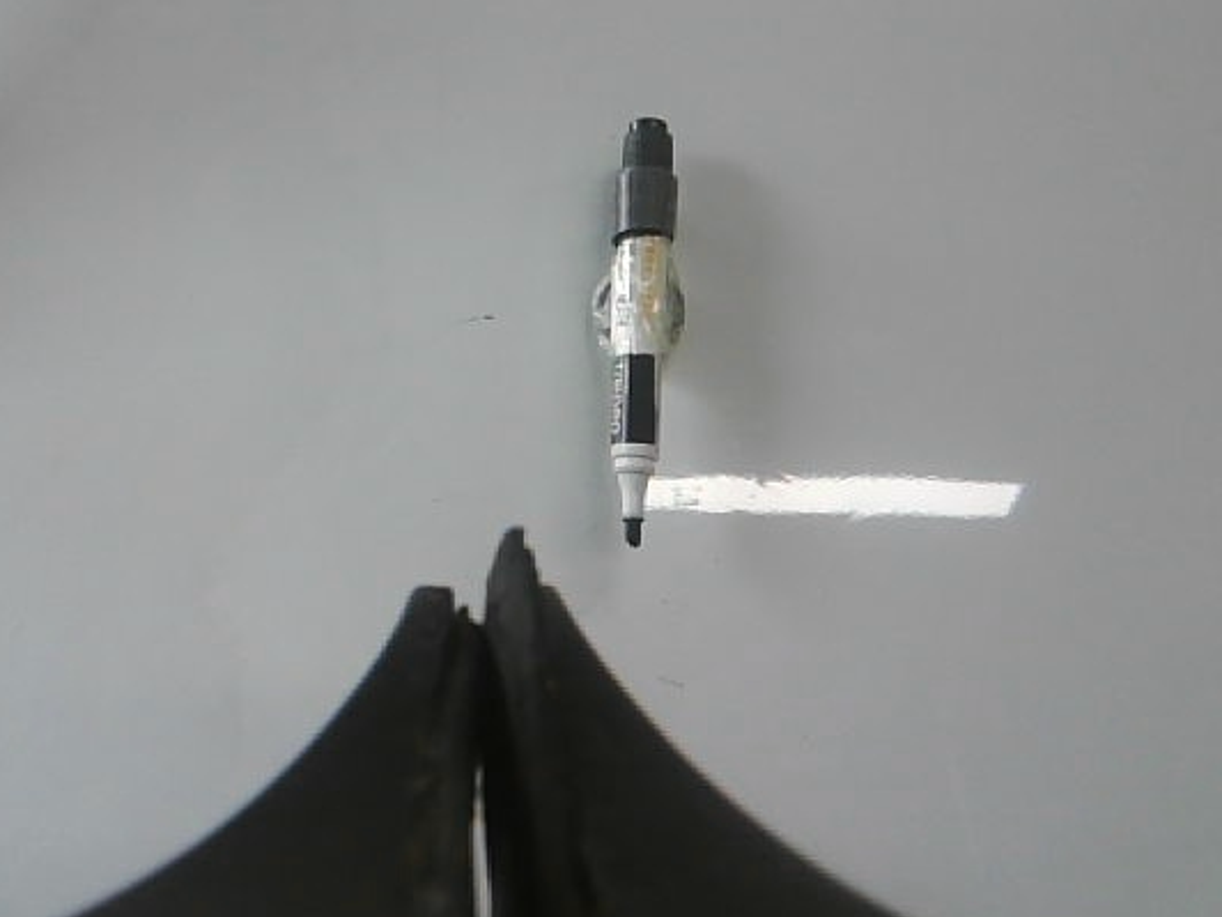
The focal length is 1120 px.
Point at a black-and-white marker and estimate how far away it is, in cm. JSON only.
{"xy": [642, 322], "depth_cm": 34.5}
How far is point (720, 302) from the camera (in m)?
0.373
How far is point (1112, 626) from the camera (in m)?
0.349
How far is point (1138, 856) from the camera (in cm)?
33.9
